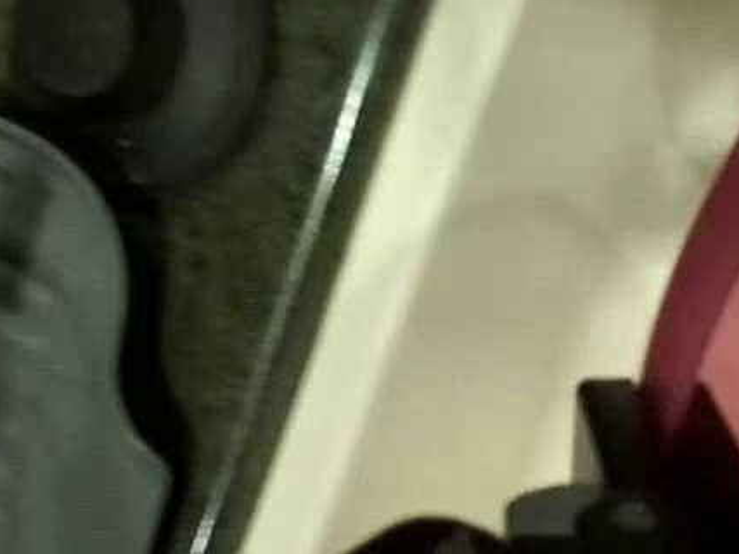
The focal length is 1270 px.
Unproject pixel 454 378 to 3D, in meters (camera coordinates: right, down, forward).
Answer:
(0.025, 0.030, 0.371)

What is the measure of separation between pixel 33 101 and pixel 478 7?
0.13m

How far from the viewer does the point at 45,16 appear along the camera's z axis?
0.33 metres

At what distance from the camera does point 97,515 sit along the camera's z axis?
1.107 ft

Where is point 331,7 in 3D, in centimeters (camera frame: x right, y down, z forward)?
(-1.0, -6.9, 33.0)

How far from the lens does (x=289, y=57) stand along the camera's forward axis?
335 mm

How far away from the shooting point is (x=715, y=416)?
15.3cm

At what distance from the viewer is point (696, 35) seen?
1.077ft

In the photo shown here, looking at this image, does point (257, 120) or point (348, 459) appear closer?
point (257, 120)

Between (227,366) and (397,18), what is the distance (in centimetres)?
10.3

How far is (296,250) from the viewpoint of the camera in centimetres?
33.7

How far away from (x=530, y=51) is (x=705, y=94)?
48mm

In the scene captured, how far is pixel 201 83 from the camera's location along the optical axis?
13.13 inches

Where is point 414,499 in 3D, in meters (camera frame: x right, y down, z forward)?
(0.014, 0.068, 0.386)

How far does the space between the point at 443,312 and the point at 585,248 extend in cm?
4.5

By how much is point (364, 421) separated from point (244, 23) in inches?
4.65

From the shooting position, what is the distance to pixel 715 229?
153 mm

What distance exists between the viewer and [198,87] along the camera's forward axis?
334 millimetres

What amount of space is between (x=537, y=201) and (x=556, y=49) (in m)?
0.04
